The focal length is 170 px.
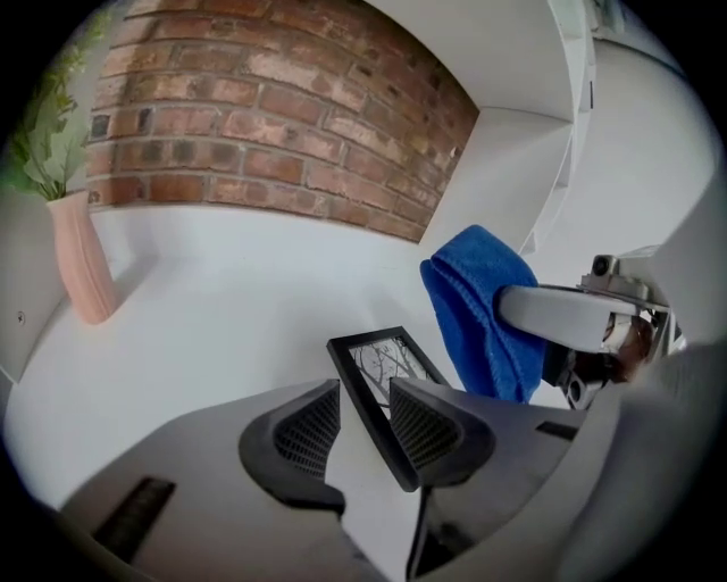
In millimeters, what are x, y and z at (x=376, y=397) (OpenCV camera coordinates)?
(12, 95, 139)

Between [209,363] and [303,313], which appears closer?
[209,363]

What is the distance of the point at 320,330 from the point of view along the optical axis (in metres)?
0.20

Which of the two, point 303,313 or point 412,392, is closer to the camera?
point 412,392

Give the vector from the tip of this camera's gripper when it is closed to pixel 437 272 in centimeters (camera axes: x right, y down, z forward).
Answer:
(4.2, -6.6, 0.1)

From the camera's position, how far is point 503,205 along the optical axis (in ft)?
0.89

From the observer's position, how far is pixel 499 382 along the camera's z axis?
8.9cm

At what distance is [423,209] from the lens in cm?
49.3

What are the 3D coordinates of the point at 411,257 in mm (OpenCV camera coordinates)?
(136, -95, 470)

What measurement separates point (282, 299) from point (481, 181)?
1.496 ft

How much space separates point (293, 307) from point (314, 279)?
0.265 ft

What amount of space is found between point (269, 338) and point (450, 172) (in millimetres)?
630

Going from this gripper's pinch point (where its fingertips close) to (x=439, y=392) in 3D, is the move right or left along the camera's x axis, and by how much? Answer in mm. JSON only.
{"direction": "right", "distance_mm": 33}

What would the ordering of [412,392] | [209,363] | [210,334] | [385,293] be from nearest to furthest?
[412,392] < [209,363] < [210,334] < [385,293]

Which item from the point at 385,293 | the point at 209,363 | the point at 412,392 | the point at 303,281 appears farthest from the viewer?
the point at 385,293

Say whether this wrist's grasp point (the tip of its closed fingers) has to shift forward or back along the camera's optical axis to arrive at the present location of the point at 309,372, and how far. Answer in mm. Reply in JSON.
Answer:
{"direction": "forward", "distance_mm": 38}

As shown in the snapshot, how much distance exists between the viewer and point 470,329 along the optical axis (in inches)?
3.91

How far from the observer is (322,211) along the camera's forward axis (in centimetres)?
35.5

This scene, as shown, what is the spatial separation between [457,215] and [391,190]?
0.575 feet

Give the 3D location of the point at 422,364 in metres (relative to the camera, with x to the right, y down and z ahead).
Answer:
(0.070, 0.088, 0.192)

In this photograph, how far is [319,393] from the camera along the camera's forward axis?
3.42 inches

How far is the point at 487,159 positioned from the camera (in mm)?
276

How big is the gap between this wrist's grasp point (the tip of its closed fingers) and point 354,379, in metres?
0.05

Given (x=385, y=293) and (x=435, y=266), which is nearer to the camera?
(x=435, y=266)

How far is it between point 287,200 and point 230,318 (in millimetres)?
258

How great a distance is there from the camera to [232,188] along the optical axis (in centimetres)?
23.7

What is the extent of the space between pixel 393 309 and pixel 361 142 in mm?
349
